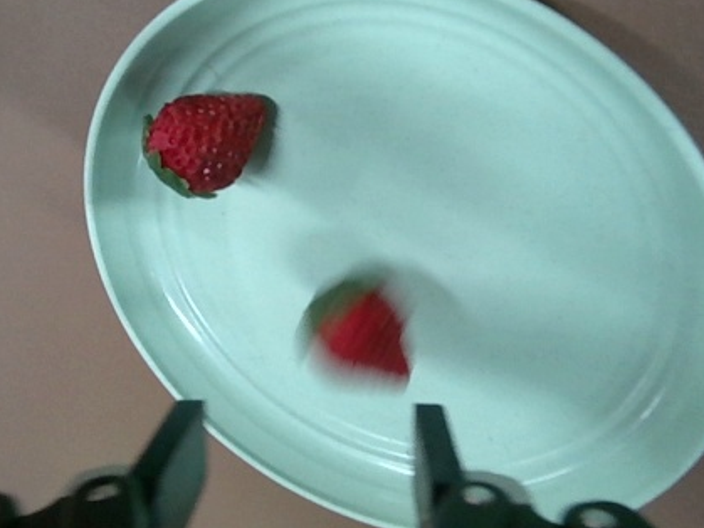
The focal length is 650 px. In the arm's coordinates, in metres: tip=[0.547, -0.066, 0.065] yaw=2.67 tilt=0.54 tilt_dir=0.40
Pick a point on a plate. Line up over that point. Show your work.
Plate: at (677, 189)
Spot straight below the gripper: (374, 334)
Gap right in the picture ~ 0.075 m
Gap up in the picture ~ 0.064 m
Picture right, in the arm's axes = (cos(yaw), sin(yaw)) = (cos(2.67), sin(2.67)) = (-0.891, 0.454)
Picture up, in the arm's axes = (-sin(yaw), cos(yaw)) = (-0.454, -0.891)
Move = gap right * picture right + gap up * picture up = 0.075 * (-0.891, 0.454) + 0.064 * (-0.454, -0.891) = (-0.096, -0.023) m
New position = tip + move = (0.547, -0.066) + (-0.096, -0.023) = (0.451, -0.089) m
Length of the move = sqrt((-0.096)**2 + (-0.023)**2) = 0.099 m
Already lined up (within 0.02 m)? 0.099 >= 0.02, so no
